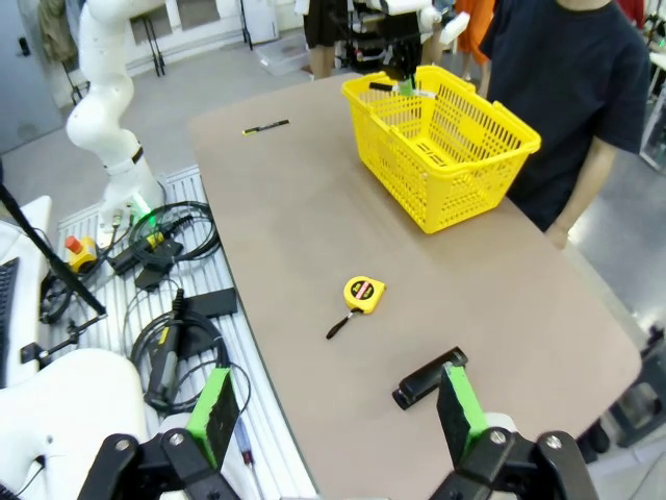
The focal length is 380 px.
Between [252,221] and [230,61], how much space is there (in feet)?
11.477

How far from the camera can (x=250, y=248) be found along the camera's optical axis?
2.326 ft

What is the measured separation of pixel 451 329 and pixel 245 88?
311.0 centimetres

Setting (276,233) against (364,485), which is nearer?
(364,485)

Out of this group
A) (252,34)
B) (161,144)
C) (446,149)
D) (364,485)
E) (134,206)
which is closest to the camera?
(364,485)

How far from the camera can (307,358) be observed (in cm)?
56.5

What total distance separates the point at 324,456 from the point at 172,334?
16.09 inches

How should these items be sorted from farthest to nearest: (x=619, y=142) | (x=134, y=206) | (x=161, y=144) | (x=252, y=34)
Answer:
1. (x=252, y=34)
2. (x=161, y=144)
3. (x=134, y=206)
4. (x=619, y=142)

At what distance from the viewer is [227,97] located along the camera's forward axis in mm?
2949

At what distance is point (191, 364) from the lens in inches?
27.95

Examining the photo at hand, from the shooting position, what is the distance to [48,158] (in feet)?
8.884

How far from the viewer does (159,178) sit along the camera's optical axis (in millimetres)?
1086

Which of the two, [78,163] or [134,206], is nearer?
[134,206]

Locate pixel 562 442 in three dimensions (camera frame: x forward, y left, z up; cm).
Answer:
(8.1, -6.3, -5.0)

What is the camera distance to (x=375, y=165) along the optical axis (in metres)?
0.782

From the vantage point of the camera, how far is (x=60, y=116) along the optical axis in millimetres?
2991

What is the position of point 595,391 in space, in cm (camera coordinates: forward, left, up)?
(48.9, -43.4, -22.0)

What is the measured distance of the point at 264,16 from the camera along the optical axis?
3459mm

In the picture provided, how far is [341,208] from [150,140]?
8.277 feet

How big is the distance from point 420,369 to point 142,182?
0.854m

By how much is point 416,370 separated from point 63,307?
2.723 ft

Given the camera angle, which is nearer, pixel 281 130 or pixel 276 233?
pixel 276 233

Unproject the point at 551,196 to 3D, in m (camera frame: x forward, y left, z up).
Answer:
(0.842, -0.555, 0.157)
